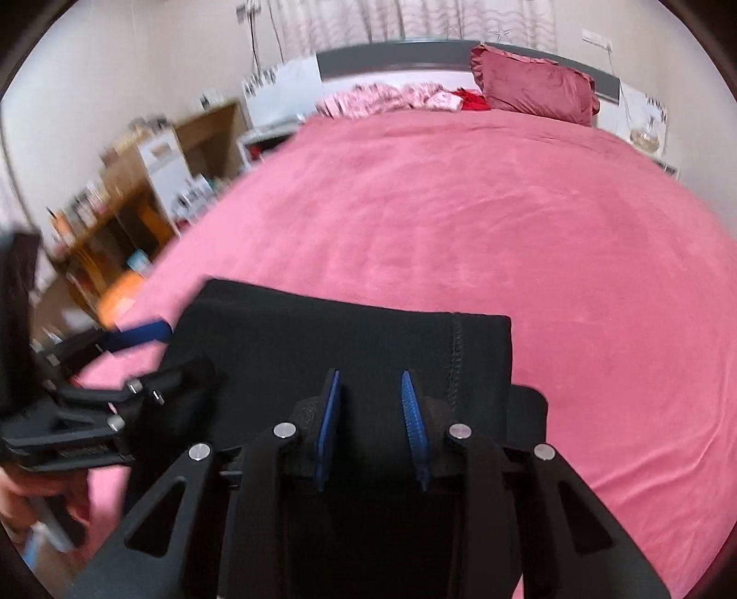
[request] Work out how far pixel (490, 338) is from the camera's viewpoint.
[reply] Approximately 15.0 centimetres.
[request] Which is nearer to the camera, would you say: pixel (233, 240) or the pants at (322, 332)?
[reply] The pants at (322, 332) is the nearer one.
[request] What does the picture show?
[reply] A gripper is over a folded black garment on a bed with a pink sheet, with another gripper at the left.
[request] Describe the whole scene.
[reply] A bedroom is seen from just behind a black gripper with blue-lined jaws, which is over dark folded fabric on a pink-covered bed. A pink pillow and some crumpled cloth lie at the head of the bed, below a patterned curtain. On the left are a second gripper, part of a hand and a blurry, cluttered desk area.
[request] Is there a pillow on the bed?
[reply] Yes, there is a pillow at the head of the bed.
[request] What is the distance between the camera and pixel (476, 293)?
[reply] The depth is 26.3 centimetres.
